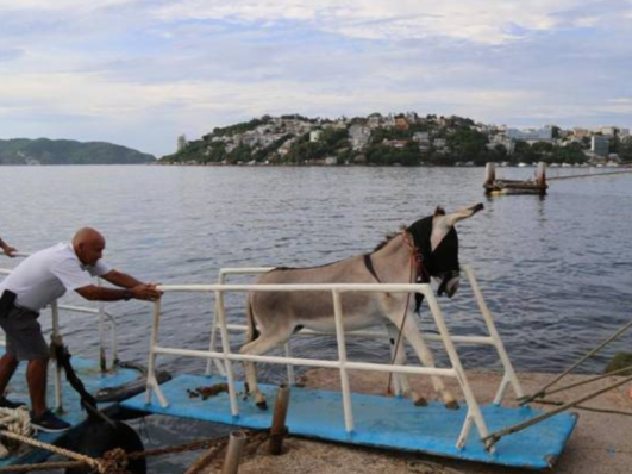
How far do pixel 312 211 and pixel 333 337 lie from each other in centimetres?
3476

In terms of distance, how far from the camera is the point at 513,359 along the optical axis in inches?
495

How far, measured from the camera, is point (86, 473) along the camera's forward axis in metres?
6.09

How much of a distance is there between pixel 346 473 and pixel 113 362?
415cm

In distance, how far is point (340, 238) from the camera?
32417 mm

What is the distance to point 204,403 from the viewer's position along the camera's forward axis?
703 centimetres

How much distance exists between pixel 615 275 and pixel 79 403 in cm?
1976

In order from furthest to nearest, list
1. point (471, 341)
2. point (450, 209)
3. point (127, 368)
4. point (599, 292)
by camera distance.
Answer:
point (450, 209), point (599, 292), point (127, 368), point (471, 341)

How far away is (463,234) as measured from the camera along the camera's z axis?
34.9 m

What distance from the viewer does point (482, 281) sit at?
2106 cm

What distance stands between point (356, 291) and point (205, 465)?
206 centimetres

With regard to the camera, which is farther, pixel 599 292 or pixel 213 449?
pixel 599 292

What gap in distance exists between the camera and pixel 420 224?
630 cm

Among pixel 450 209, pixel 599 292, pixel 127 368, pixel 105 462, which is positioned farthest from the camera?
pixel 450 209

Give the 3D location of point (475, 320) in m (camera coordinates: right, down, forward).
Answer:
(3.72, 1.96, 15.46)

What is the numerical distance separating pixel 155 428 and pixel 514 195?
61675mm

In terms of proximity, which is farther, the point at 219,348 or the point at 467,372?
the point at 219,348

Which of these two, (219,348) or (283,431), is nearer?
(283,431)

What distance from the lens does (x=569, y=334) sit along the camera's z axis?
47.5 ft

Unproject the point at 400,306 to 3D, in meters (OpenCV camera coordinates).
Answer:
(0.80, 0.66, 6.29)

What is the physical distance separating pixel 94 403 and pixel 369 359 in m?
6.49

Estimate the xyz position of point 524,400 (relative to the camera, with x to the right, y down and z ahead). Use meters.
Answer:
(1.90, 1.49, 6.04)

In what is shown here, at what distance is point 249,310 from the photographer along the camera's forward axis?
269 inches
